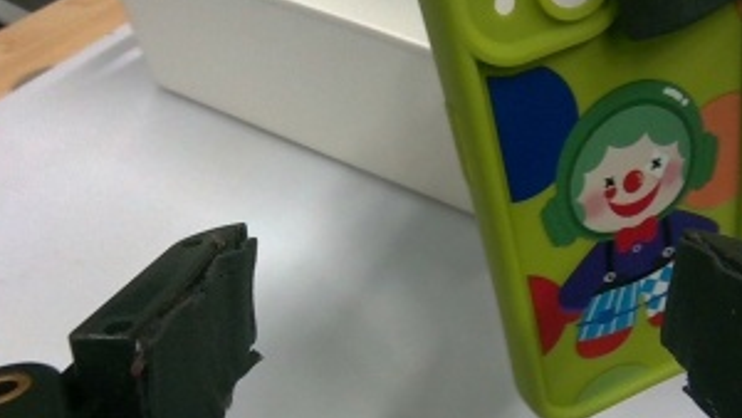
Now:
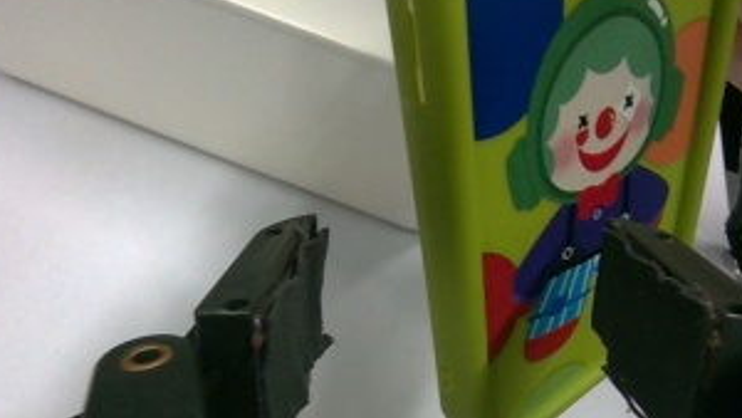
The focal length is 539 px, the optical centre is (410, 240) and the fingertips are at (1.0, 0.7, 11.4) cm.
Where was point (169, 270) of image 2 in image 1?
[275, 260]
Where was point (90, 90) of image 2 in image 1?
[231, 101]
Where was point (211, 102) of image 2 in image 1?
[333, 111]
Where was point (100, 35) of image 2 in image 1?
[241, 54]
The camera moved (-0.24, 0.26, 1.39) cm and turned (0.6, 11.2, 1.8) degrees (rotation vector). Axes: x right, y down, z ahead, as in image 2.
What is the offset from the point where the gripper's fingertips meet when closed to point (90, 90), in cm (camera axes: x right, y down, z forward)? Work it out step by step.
Same point in image 1: (231, 101)
Lens distortion: small
Corrected for the turn = (231, 101) rotated by (-0.6, -11.2, -1.8) degrees = (100, 102)
Parallax in y = 102 - 90 = 12 px
Pixels from centre = 102 - 240 = -138 px
Depth = (focal length * move down - pixels from centre * move ahead) / parallax = (539 * 0.26 - (-138) * 1.39) / 12 = (140.14 - (-191.82)) / 12 = 331.96 / 12 = 27.7 cm
Right of the camera ~ -16.6 cm
Down from the camera ~ -7.8 cm
From the fingertips = (right, down, depth) - fingertips = (-16.6, -7.8, 27.7) - (1.0, 0.7, 11.4) = (-17.6, -8.5, 16.3) cm
Would the fingertips close on that exact spot? no
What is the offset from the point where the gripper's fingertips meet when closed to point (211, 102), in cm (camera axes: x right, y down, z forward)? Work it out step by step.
Same point in image 1: (333, 111)
Lens distortion: small
Corrected for the turn = (333, 111) rotated by (-0.6, -11.2, -1.8) degrees = (217, 115)
Parallax in y = 115 - 102 = 13 px
Pixels from centre = 115 - 240 = -125 px
Depth = (focal length * move down - pixels from centre * move ahead) / parallax = (539 * 0.26 - (-125) * 1.39) / 13 = (140.14 - (-173.75)) / 13 = 313.89 / 13 = 24.1 cm
Right of the camera = (x - centre x) * depth / focal length = (211 - 410) * 24.1 / 539 = -8.9 cm
Down from the camera = (y - centre y) * depth / focal length = (102 - 240) * 24.1 / 539 = -6.2 cm
From the fingertips = (right, down, depth) - fingertips = (-8.9, -6.2, 24.1) - (1.0, 0.7, 11.4) = (-9.9, -6.9, 12.7) cm
Would the fingertips close on that exact spot? no
